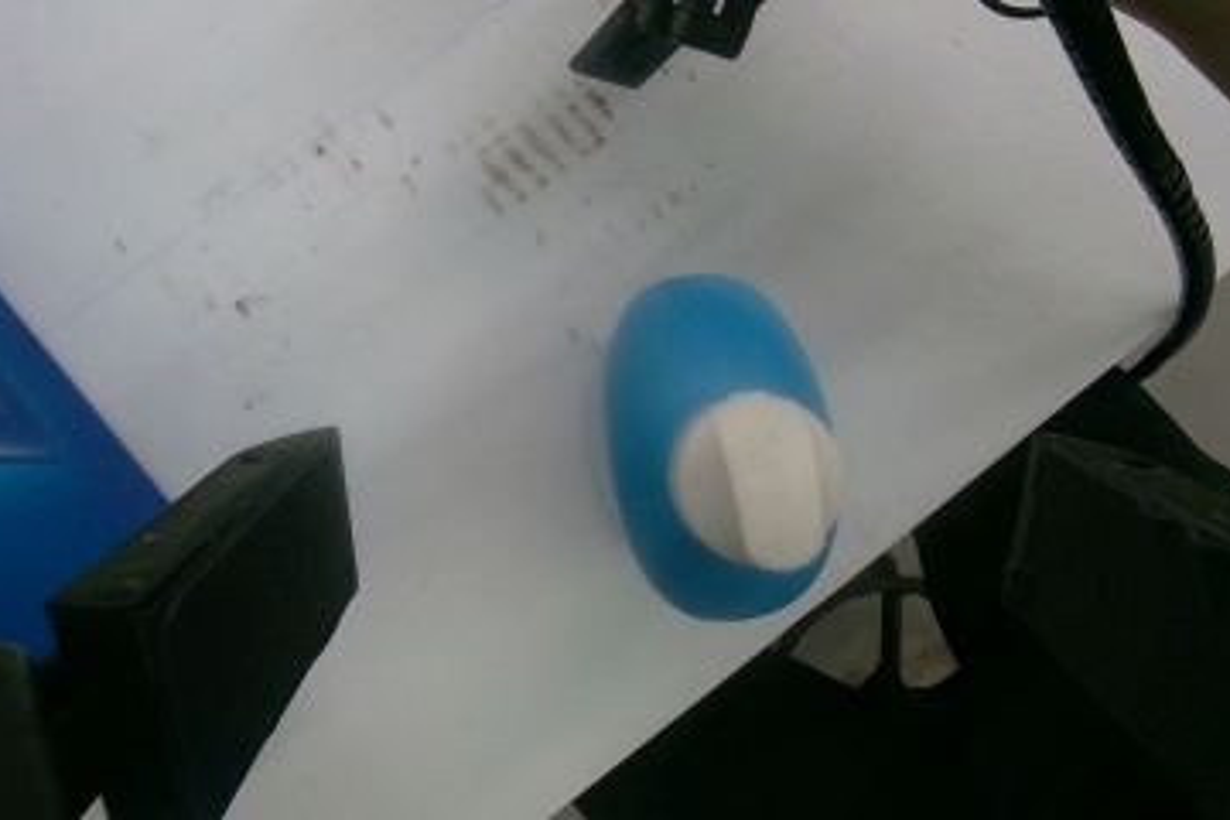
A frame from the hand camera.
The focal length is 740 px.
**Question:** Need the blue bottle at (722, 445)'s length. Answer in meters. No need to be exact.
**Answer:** It comes to about 0.08 meters.

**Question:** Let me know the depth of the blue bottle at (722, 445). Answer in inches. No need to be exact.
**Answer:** It's 5 inches away.

